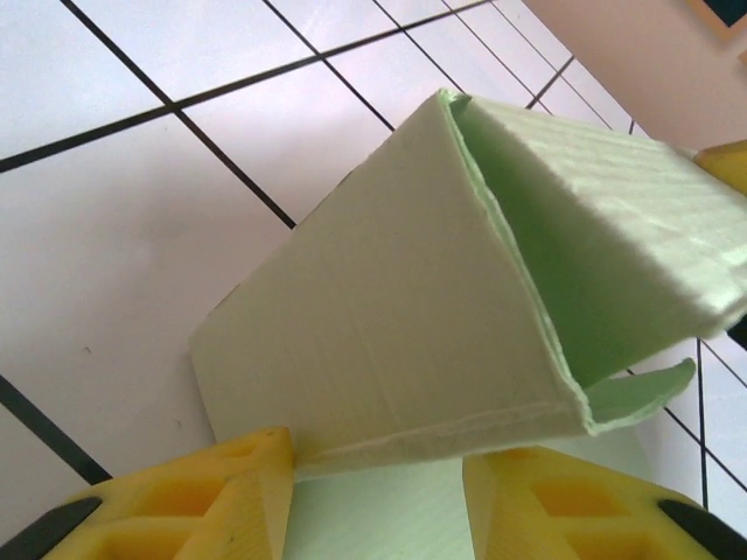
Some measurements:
<question>how far left-right is the paper box located at <511, 253> relative to the hand
Use centimeters.</question>
<answer>1.6 centimeters right.</answer>
<question>Given the wrist camera frame, should the end effector be moved up or down to point directly at the paper box located at <511, 253>?</question>
<answer>Up.</answer>
